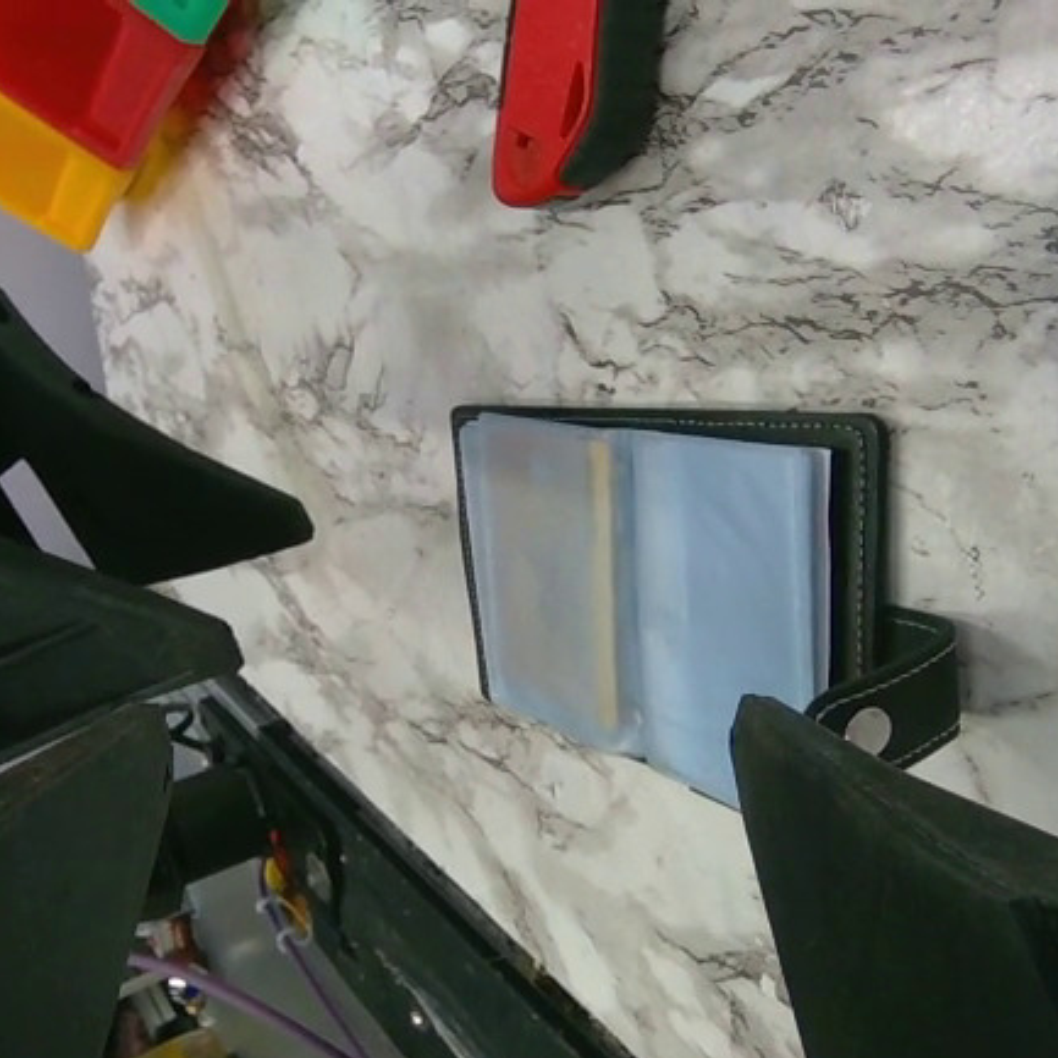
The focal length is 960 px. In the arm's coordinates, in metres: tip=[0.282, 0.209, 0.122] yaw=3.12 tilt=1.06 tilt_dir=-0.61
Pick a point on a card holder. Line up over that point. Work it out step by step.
Card holder: pixel (890, 697)
Going straight down, the gripper lands at: (849, 587)
Error right in the picture ≈ 0.025 m
Error up in the picture ≈ -0.009 m
Picture right, in the arm's axes = (cos(yaw), sin(yaw)) = (cos(3.12), sin(3.12)) = (-1.000, 0.022)
Picture up, in the arm's axes = (-sin(yaw), cos(yaw)) = (-0.022, -1.000)
Move = error right × picture right + error up × picture up = 0.025 × (-1.000, 0.022) + (-0.009) × (-0.022, -1.000) = (-0.025, 0.010) m
Goal = tip + move = (0.282, 0.209) + (-0.025, 0.010) = (0.257, 0.219) m
Distance to move = √((-0.025)² + 0.010²) = 0.027 m
Lined up before moving (within 0.02 m)? 0.027 ≥ 0.02, so no
